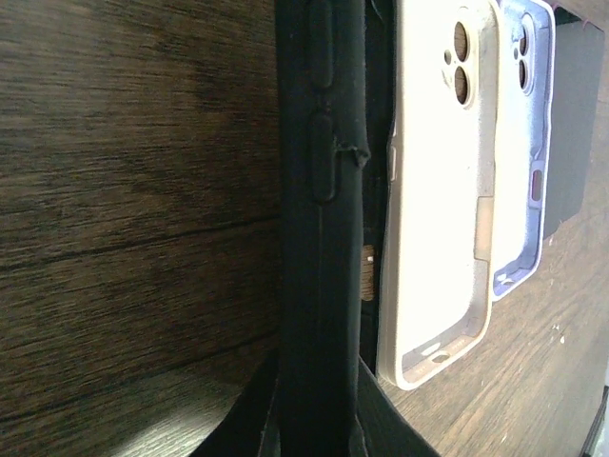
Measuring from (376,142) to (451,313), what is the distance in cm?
9.8

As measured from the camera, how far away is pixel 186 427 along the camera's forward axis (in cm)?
9.0

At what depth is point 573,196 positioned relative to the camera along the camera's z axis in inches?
12.00

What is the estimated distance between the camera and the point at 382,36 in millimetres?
112

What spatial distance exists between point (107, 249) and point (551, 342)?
40.3cm

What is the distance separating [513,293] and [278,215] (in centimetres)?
21.7

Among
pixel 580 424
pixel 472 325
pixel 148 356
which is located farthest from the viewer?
pixel 580 424

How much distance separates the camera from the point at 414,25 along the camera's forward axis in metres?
0.126

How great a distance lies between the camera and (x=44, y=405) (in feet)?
0.224

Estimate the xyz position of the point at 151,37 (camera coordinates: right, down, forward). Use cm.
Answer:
(-3.1, -3.8, 7.3)

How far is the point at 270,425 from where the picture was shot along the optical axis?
6.1 centimetres

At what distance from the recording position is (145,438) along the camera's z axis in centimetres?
8.3

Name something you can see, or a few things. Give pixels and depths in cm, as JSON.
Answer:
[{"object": "black phone case", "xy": [319, 190], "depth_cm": 5.4}]

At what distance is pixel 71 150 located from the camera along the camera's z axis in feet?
0.217

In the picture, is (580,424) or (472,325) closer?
(472,325)

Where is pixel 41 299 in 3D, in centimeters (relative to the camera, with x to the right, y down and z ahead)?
(-4.8, 1.2, 6.6)

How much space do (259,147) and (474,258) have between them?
0.432ft

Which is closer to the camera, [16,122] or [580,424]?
[16,122]
